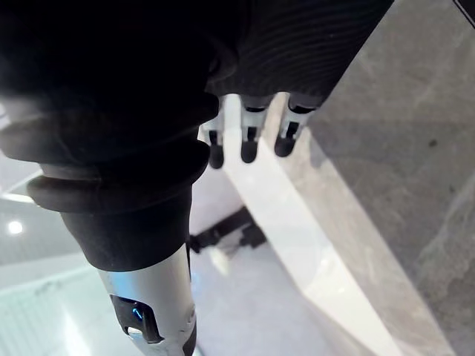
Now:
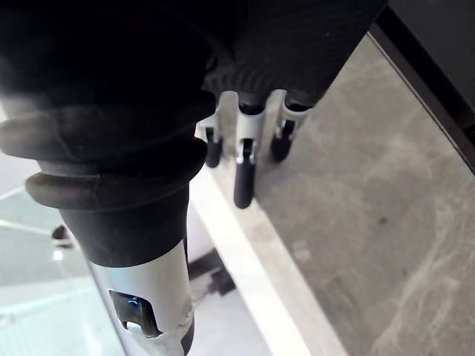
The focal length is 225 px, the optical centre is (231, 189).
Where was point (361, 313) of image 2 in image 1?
[411, 226]
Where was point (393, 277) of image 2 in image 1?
[441, 194]
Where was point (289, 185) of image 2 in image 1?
[339, 114]
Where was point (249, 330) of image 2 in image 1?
[280, 277]
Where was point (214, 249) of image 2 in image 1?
[243, 207]
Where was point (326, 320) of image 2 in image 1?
[378, 232]
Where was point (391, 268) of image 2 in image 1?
[439, 187]
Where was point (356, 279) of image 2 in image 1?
[406, 197]
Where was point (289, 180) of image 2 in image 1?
[339, 109]
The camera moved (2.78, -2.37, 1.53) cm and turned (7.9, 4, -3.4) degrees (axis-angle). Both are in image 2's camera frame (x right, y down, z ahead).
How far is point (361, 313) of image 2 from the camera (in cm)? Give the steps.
In image 1: (411, 226)
Lens distortion: small
With the camera's turn undone = (411, 226) rotated by (-7.9, -4, 3.4) degrees = (389, 266)
Disparity in y = 266 - 313 = -47 px
Pixels from centre = 266 - 189 = 77 px
Depth = (focal length * move down - pixels from centre * move ahead) / disparity = (225 * (-2.37) - 77 * 1.53) / (-47) = (-533.25 - 117.81) / (-47) = -651.06 / (-47) = 13.9 cm
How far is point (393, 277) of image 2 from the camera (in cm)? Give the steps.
In image 1: (441, 194)
Lens distortion: small
With the camera's turn undone = (441, 194) rotated by (-7.9, -4, 3.4) degrees = (415, 236)
Disparity in y = 236 - 277 = -41 px
Pixels from centre = 236 - 189 = 47 px
Depth = (focal length * move down - pixels from centre * move ahead) / disparity = (225 * (-2.37) - 47 * 1.53) / (-41) = (-533.25 - 71.91) / (-41) = -605.16 / (-41) = 14.8 cm
